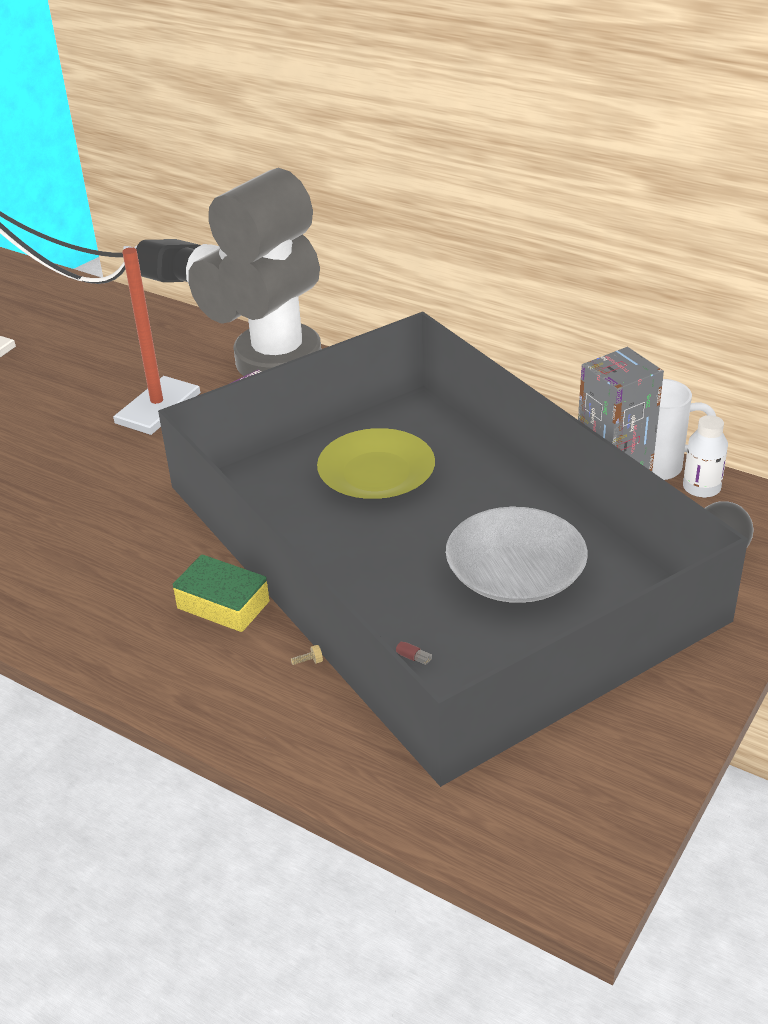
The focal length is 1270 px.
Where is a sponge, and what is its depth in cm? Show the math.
Position in the image: (221, 592)
Edges: (180, 577), (262, 607)
Span in the image = √((262 - 180)² + (607 - 577)²) = 87 px
Physical span ≈ 10.1 cm
Distance = focal length · physical span / span in the image = 1270 · 10.1 / 87 = 147.4 cm
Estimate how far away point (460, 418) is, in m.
1.738
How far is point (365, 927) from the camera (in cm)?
213.7
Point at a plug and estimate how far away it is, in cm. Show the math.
Position in the image: (413, 653)
Edges: (397, 646), (429, 659)
Span in the image = √((429 - 397)² + (659 - 646)²) = 35 px
Physical span ≈ 3.9 cm
Distance = focal length · physical span / span in the image = 1270 · 3.9 / 35 = 141.5 cm
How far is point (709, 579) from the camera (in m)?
1.336
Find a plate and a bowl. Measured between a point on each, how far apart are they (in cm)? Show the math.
Plate: at (376, 463), depth ≈ 165.8 cm
Bowl: at (516, 554), depth ≈ 150.6 cm
Offset across the image ≈ 20.2 cm
Depth offset = 165.8 - 150.6 = 15.2 cm
Total distance = √(offset across the image² + depth offset²) = √(20.2² + 15.2²) = 25.3 cm
